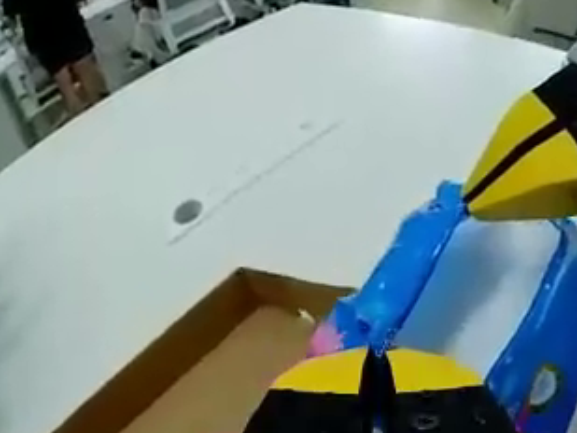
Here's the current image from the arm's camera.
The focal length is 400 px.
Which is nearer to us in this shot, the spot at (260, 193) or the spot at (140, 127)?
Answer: spot at (260, 193)
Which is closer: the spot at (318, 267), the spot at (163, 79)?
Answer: spot at (318, 267)
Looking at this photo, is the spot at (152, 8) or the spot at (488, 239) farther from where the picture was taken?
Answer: spot at (152, 8)
